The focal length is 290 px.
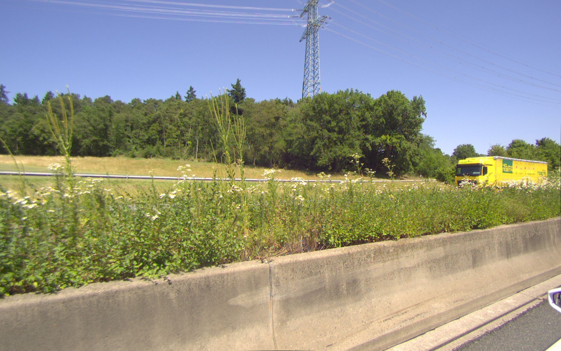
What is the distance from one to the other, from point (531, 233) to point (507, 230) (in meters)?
1.00

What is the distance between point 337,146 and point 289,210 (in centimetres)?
5489

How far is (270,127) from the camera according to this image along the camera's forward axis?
231ft

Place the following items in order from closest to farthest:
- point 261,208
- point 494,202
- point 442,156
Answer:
1. point 261,208
2. point 494,202
3. point 442,156

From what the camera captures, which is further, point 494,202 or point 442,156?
point 442,156

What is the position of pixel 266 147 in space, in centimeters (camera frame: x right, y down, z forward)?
(-401, -690, 6944)

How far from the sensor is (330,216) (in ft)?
10.8

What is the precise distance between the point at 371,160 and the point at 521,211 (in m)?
68.7

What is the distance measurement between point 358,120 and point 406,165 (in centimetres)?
1397

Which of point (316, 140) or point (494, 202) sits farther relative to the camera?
point (316, 140)

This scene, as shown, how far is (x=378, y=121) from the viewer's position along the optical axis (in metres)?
62.9

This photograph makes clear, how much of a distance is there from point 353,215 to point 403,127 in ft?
228

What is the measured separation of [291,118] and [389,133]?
2793 centimetres

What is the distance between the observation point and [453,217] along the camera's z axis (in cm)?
387

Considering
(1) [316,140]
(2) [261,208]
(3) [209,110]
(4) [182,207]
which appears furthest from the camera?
(1) [316,140]

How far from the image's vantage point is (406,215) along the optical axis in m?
3.54

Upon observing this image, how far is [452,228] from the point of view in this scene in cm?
397

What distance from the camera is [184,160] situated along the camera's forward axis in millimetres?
76018

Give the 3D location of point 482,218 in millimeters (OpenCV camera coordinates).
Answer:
(2886, 574, 4155)

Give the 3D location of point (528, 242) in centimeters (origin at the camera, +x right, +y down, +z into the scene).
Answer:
(413, 105, 483)

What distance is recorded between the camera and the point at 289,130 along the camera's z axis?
2767 inches

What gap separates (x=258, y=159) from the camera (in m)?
75.9

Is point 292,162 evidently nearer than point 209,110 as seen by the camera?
No
